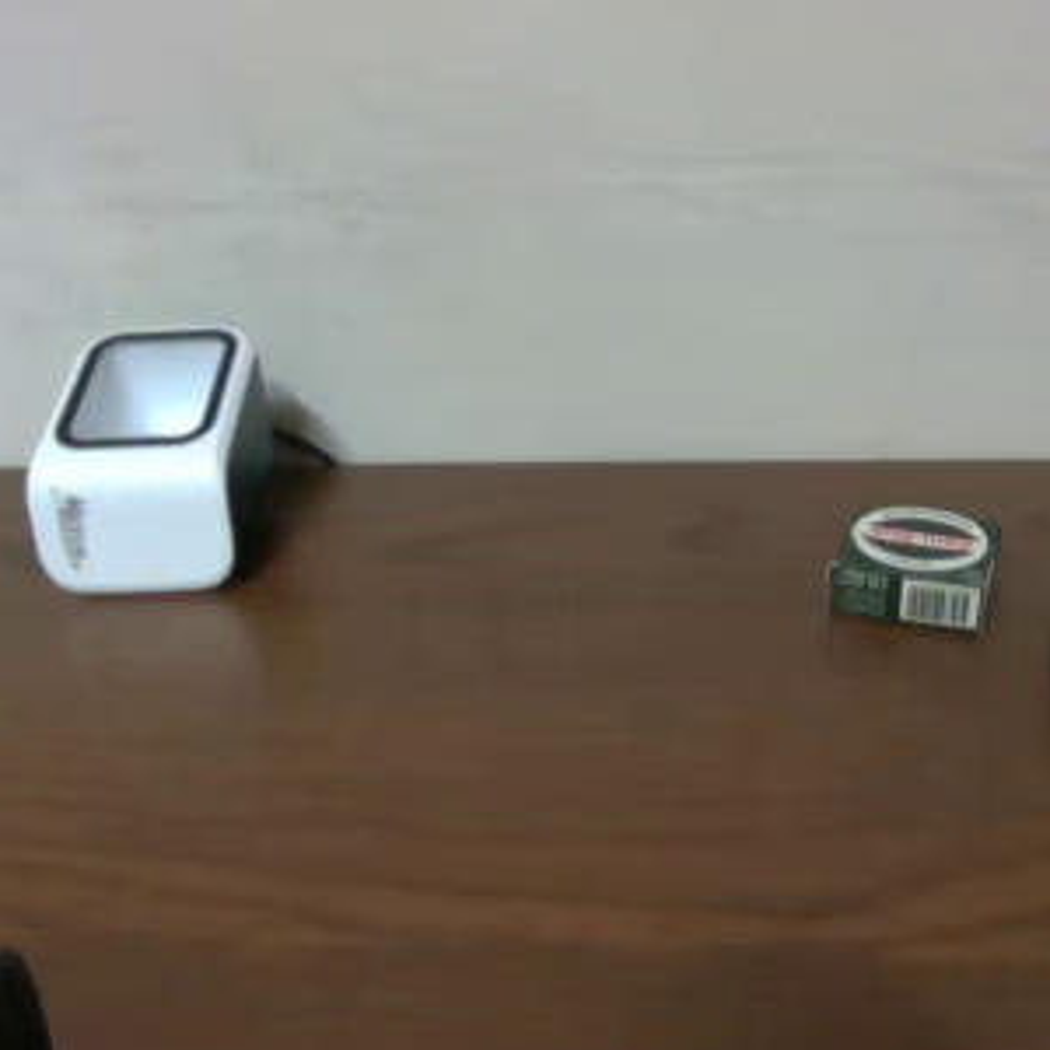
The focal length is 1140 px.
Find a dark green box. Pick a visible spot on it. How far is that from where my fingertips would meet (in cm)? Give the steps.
Where the fingertips would meet: pixel (596, 1042), depth ≈ 9.5 cm
Dark green box: pixel (908, 575), depth ≈ 45.4 cm
Forward = object depth - fingertip depth = 45.4 - 9.5 = 35.9 cm
Right of the fingertips ≈ 12.4 cm
Down from the fingertips ≈ -5.5 cm
Straight-line distance = √(forward² + right² + down²) = √(35.9² + 12.4² + (-5.5)²) = 38.4 cm
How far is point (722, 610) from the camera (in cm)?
47.7
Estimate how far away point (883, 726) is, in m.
0.41
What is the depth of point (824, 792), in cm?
37.5
